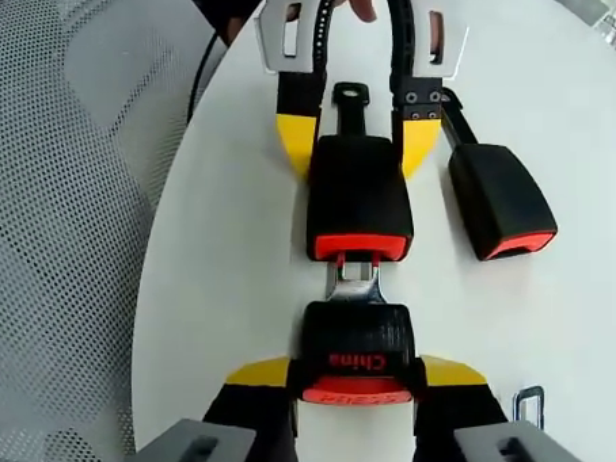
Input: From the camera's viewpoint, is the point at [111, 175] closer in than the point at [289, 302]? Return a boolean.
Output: False
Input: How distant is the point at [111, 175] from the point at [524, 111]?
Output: 355 mm
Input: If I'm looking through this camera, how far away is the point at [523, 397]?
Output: 102 mm
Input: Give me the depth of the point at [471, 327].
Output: 127 mm
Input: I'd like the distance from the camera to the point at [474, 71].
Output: 229 mm
